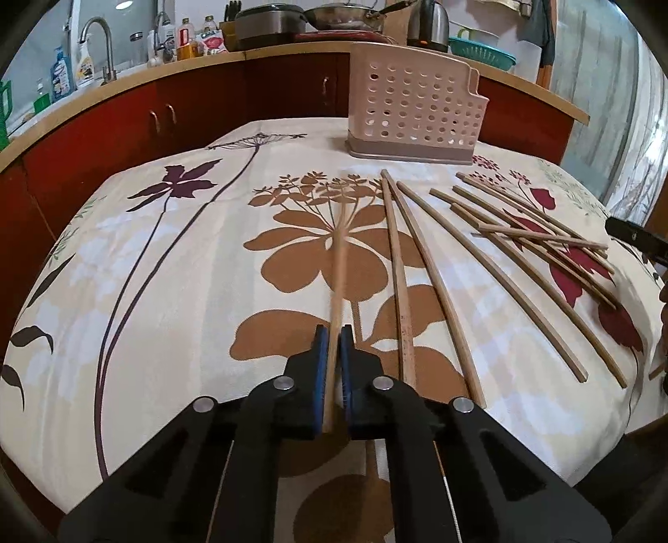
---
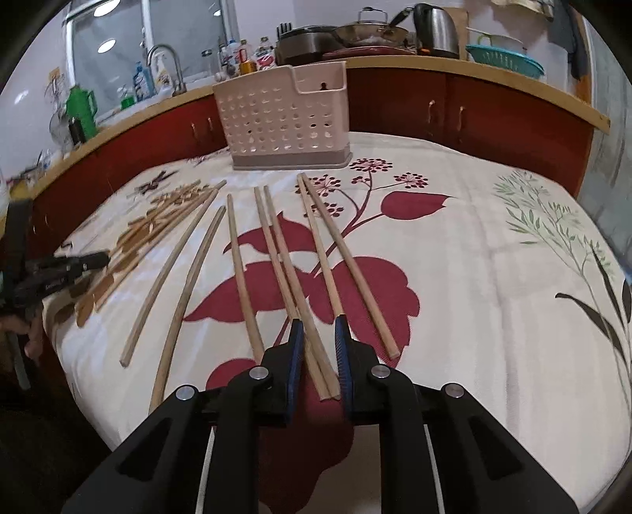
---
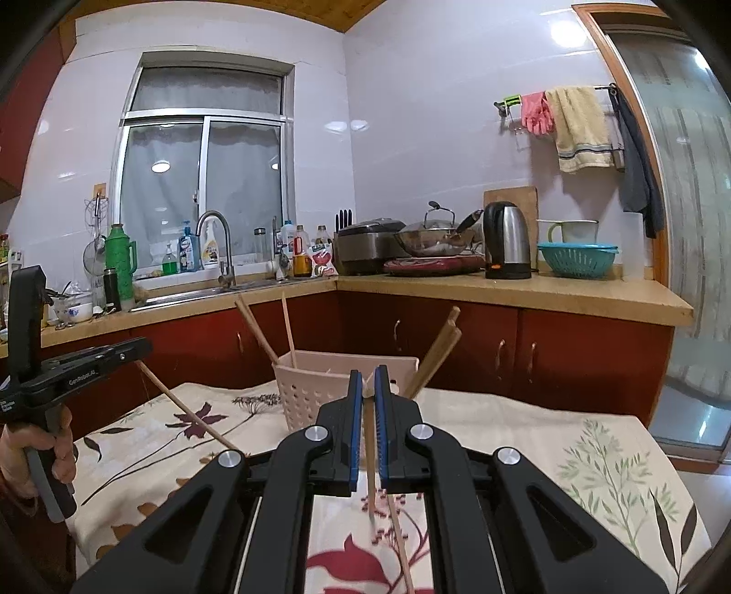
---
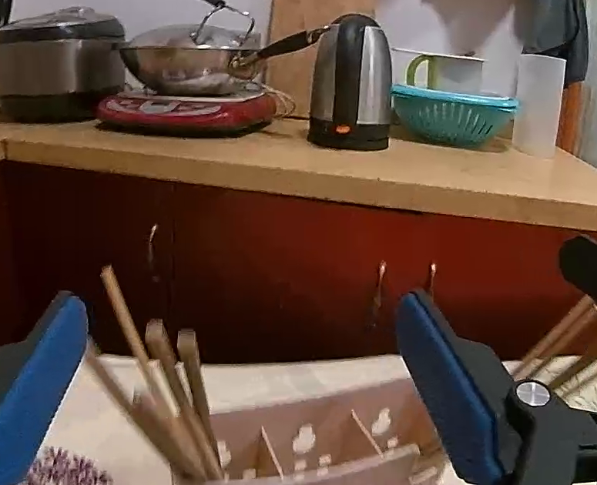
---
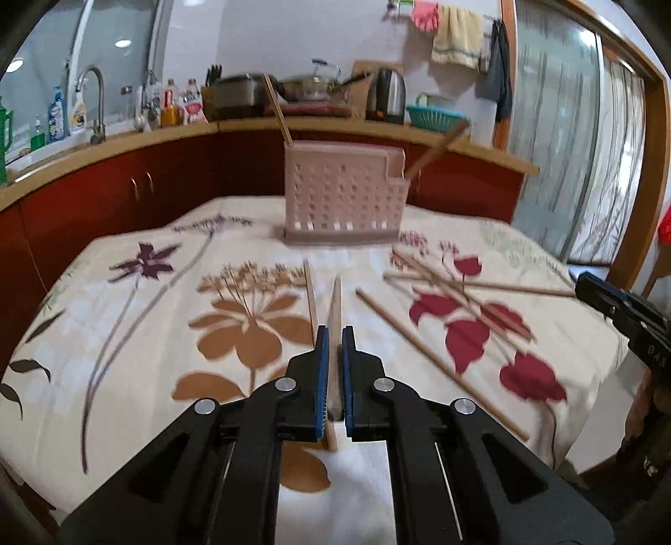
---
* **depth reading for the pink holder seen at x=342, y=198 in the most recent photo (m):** 0.348
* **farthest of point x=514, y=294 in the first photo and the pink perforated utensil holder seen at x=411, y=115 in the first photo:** pink perforated utensil holder seen at x=411, y=115 in the first photo
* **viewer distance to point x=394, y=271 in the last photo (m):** 0.343
